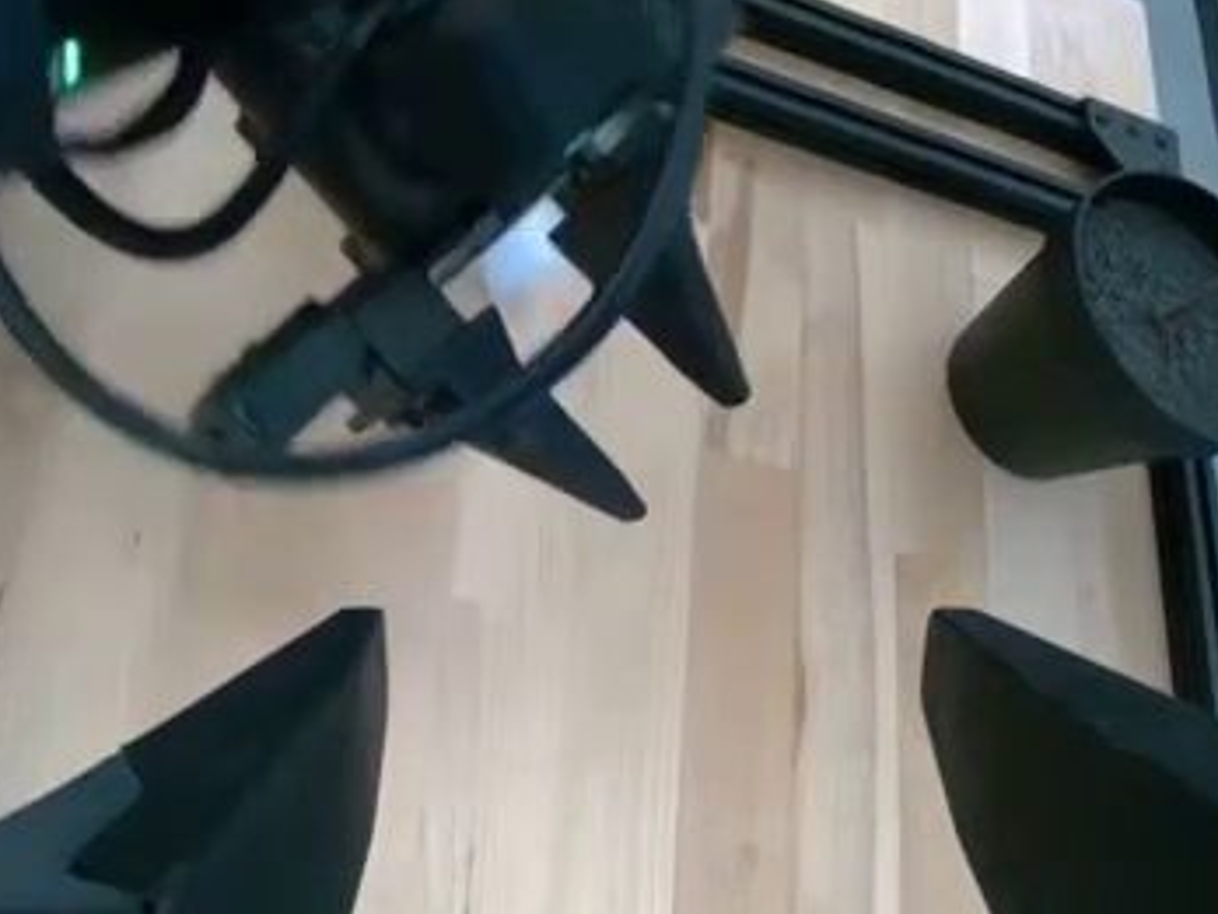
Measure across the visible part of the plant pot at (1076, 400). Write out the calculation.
Actual span ≈ 11.5 cm
Edge pixels: (1104, 185), (1142, 459)
Apparent span = √((1142 − 1104)² + (459 − 185)²) = 277 px
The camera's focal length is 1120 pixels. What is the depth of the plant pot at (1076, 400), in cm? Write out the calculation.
Depth = focal length × actual span ÷ apparent span = 1120 × 11.5 ÷ 277 = 46.5 cm
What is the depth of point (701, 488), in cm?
45.9
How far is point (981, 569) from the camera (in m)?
0.497
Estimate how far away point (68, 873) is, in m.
0.059
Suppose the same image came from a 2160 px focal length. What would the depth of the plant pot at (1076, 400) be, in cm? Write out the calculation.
Depth = focal length × actual span ÷ apparent span = 2160 × 11.5 ÷ 277 = 89.7 cm
